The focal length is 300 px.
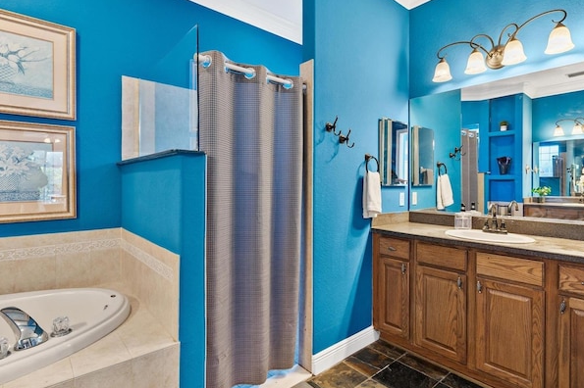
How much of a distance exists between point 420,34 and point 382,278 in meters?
2.14

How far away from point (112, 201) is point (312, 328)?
164cm

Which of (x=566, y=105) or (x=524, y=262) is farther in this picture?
(x=566, y=105)

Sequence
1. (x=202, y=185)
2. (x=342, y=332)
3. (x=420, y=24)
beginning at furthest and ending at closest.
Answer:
(x=420, y=24) → (x=342, y=332) → (x=202, y=185)

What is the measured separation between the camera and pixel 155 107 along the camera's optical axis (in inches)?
81.8

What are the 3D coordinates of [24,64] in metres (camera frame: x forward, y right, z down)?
(1.83, -1.59, -0.77)

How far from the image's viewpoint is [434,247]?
2041mm

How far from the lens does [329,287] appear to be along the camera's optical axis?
2.16 metres

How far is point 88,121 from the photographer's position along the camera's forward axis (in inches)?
80.3

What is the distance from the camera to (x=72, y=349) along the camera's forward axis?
1294mm

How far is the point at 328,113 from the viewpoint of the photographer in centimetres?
211

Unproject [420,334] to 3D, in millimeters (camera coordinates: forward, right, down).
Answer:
(2141, 904, 988)

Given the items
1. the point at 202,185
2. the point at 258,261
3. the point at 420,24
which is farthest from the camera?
the point at 420,24

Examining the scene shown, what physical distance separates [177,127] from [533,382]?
239 centimetres

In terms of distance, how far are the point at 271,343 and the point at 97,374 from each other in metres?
1.01

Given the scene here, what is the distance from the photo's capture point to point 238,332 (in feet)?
5.87

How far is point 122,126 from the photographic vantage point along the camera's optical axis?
7.12 feet

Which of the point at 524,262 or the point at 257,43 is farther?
the point at 257,43

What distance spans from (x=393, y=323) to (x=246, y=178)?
5.21 ft

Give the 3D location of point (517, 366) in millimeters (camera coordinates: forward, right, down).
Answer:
(1692, 1261, 966)

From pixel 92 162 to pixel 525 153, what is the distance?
9.86ft

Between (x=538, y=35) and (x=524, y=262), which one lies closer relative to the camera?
(x=524, y=262)

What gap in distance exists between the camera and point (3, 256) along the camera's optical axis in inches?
71.4
